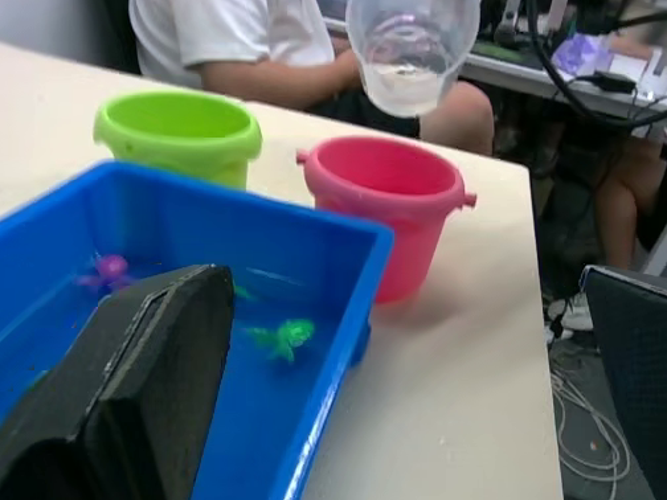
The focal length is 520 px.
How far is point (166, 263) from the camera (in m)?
0.342
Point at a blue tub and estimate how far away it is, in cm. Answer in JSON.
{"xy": [307, 263], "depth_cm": 32.0}
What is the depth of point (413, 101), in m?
0.410
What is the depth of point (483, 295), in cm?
41.2
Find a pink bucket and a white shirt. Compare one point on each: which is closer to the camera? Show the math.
Pink bucket: at (360, 167), depth ≈ 39.2 cm
White shirt: at (185, 28), depth ≈ 82.8 cm
Comparison: 39.2 < 82.8
Closer to the camera: pink bucket
